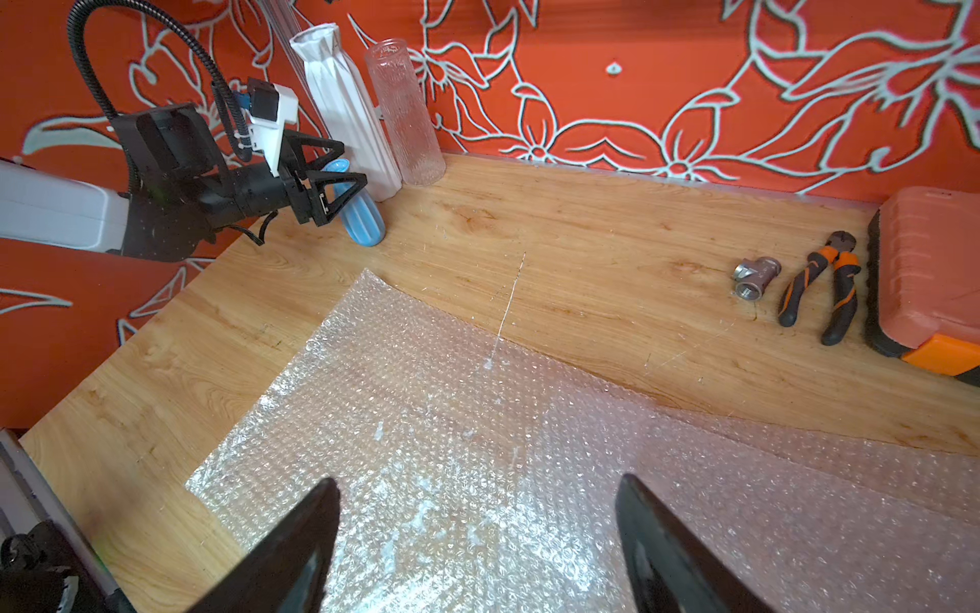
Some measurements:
**find the forward offset of the bubble wrap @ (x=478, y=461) from the fingertips along the gripper's axis
Answer in millimetres. Roughly is fine.**
roughly 179mm

**How far should the hand move laterally to line up with the bubble wrap, in millimetres? Roughly is fine.**
4mm to the left

